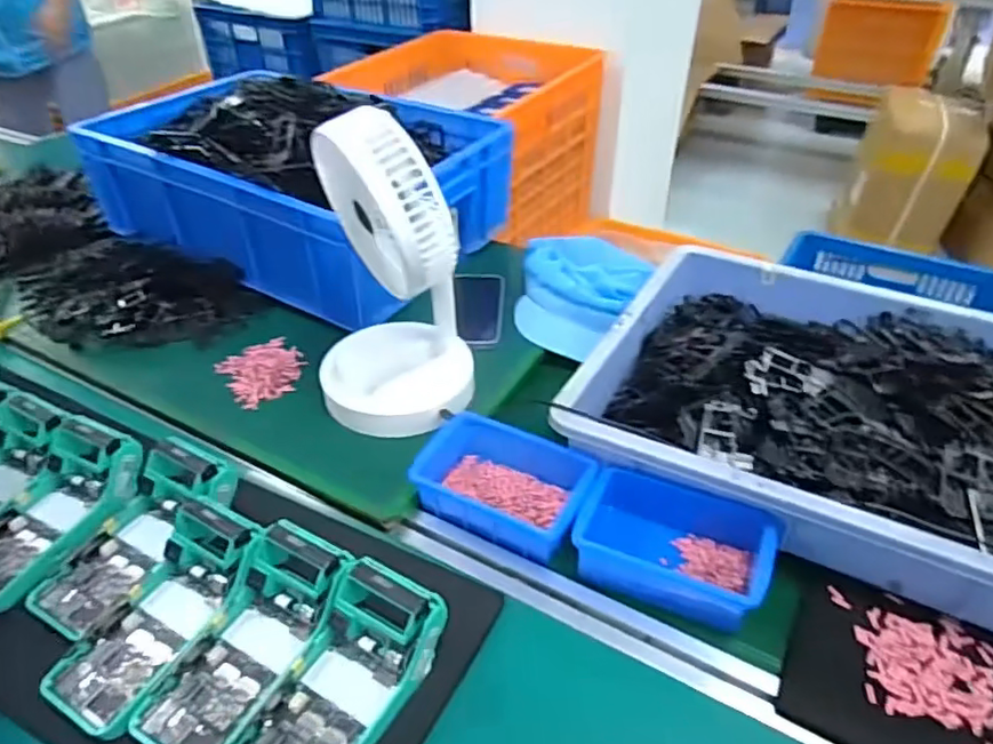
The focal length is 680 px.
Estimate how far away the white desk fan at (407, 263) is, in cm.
64.7
